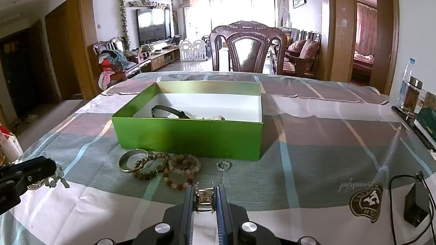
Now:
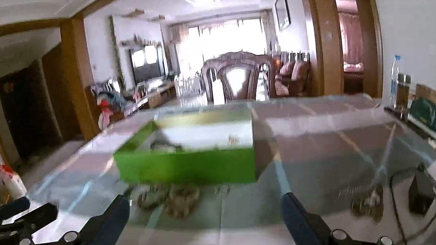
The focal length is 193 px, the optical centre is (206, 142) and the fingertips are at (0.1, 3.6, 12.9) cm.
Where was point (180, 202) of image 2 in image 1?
[180, 173]
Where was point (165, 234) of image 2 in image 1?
[162, 207]
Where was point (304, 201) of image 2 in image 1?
[305, 188]
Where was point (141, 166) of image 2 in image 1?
[141, 131]
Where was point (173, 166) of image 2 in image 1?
[174, 134]
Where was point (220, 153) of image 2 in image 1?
[225, 125]
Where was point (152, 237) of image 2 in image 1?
[148, 210]
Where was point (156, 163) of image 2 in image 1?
[156, 129]
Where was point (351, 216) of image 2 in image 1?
[350, 212]
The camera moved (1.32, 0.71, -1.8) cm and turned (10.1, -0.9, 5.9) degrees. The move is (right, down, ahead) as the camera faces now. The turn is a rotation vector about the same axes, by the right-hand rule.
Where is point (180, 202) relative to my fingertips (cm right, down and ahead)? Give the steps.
In image 1: (180, 173)
Lens distortion: too large to triangulate
Depth ≈ 31.0 cm
Right of the camera ≈ -4.3 cm
Down from the camera ≈ 10.0 cm
From the fingertips = (right, down, depth) − fingertips = (-4.3, 10.0, 31.0) − (0.1, 3.6, 12.9) = (-4.4, 6.4, 18.1) cm
Between the fingers? no
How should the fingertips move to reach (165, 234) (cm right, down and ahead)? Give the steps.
In image 1: (162, 207)
Lens distortion: too large to triangulate
Depth ≈ 25.2 cm
Right of the camera ≈ -5.9 cm
Down from the camera ≈ 13.4 cm
From the fingertips = (right, down, depth) − fingertips = (-5.9, 13.4, 25.2) − (0.1, 3.6, 12.9) = (-6.0, 9.8, 12.3) cm
Between the fingers? no
